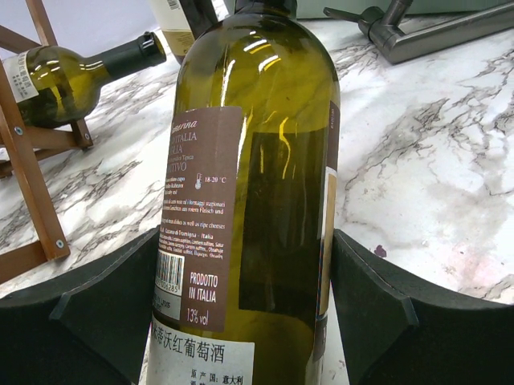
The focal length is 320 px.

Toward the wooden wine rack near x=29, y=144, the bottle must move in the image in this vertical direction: up.
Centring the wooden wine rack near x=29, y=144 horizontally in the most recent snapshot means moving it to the right.
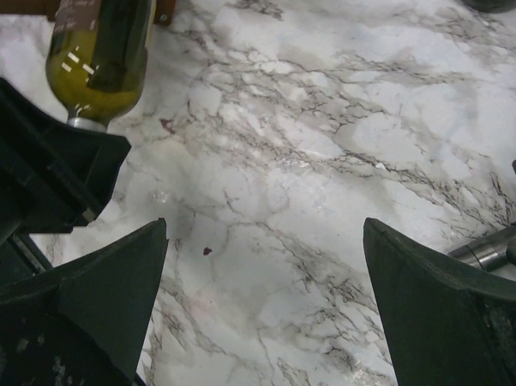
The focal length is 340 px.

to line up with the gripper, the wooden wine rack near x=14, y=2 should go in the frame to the right.
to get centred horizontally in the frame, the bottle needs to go right.
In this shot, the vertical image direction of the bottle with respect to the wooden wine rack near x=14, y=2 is down.
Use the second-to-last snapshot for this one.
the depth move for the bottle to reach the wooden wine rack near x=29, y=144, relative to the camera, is farther
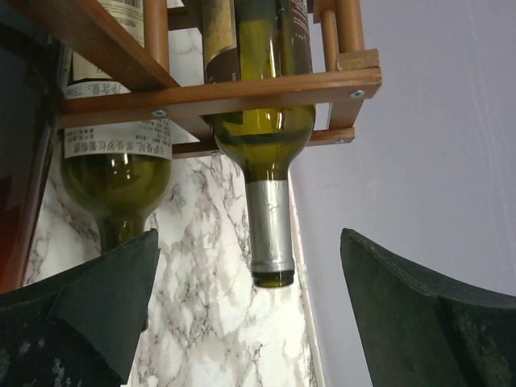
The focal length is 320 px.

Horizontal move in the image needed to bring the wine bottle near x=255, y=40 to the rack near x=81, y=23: left.
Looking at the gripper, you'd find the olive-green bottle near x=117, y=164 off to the left in this shot.
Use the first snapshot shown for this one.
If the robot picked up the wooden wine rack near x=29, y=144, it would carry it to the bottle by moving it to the right in the frame.
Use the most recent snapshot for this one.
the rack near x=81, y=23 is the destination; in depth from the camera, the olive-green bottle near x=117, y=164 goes closer
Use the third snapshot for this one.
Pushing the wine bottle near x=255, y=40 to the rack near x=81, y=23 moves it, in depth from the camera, closer
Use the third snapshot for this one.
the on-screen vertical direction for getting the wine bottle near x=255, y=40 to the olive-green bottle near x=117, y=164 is down
